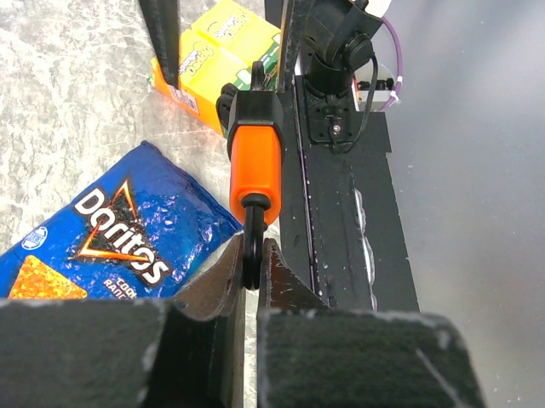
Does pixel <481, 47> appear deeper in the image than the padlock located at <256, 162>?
yes
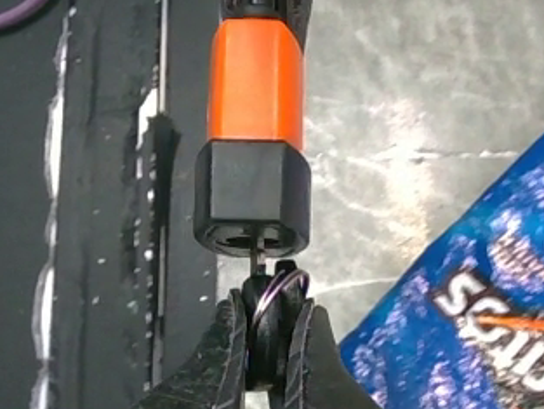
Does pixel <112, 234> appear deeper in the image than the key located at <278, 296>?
yes
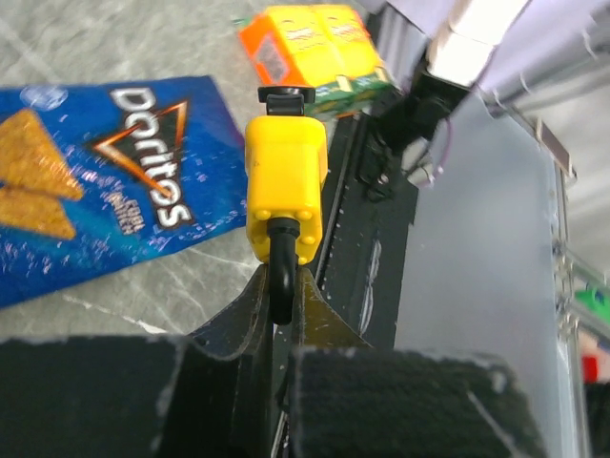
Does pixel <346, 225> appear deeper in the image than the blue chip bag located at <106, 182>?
yes
